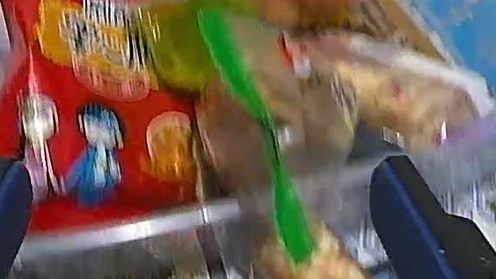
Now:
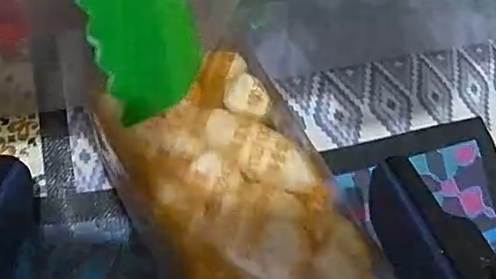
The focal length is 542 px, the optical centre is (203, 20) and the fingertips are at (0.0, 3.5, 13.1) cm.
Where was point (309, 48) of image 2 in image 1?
[357, 205]
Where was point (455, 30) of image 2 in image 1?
[444, 183]
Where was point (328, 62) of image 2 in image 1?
[369, 212]
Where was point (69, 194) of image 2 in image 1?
out of view
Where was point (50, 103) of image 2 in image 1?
[212, 256]
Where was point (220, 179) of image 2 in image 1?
out of view
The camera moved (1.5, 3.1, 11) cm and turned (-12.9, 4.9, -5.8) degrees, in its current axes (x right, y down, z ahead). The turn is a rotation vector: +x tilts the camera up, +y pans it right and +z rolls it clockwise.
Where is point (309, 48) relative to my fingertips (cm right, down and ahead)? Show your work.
Match in image 1: (357, 205)
Lens distortion: too large to triangulate
Estimated depth ≈ 12.8 cm
Right of the camera = (x - centre x) · depth / focal length = (309 - 203) · 12.8 / 542 = 2.5 cm
Down from the camera = (y - centre y) · depth / focal length = (48 - 20) · 12.8 / 542 = 0.7 cm
Offset = (right, down, depth) - fingertips = (2.5, 0.7, 12.8) - (0.0, 3.5, 13.1) = (2.5, -2.8, -0.3) cm
Would the fingertips close on that exact spot? no
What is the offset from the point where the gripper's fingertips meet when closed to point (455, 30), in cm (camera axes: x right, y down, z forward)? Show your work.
Match in image 1: (444, 183)
Lens distortion: too large to triangulate
Estimated depth ≈ 14.1 cm
Right of the camera ≈ 7.1 cm
Down from the camera ≈ 0.3 cm
Offset = (right, down, depth) - fingertips = (7.1, 0.3, 14.1) - (0.0, 3.5, 13.1) = (7.1, -3.2, 1.0) cm
Would the fingertips close on that exact spot? no
